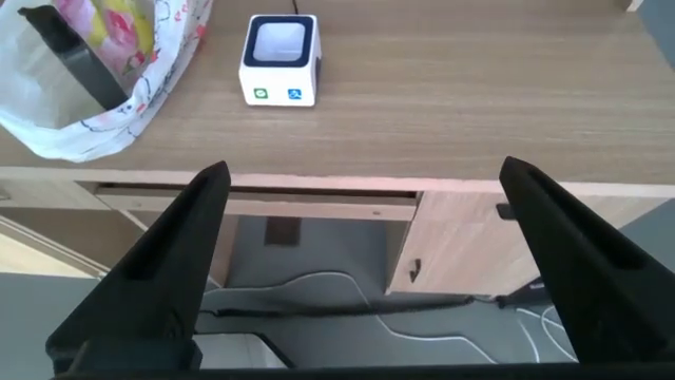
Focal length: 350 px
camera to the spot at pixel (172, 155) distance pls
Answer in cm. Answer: approx. 42.6 centimeters
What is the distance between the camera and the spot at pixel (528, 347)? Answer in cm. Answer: approx. 93.8 centimeters
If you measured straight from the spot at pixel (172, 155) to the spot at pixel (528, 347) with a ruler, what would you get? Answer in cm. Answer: approx. 101.5 centimeters
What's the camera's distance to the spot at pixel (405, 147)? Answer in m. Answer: approx. 0.421 meters
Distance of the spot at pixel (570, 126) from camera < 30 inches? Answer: yes
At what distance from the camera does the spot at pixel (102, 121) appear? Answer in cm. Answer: approx. 40.1 centimeters
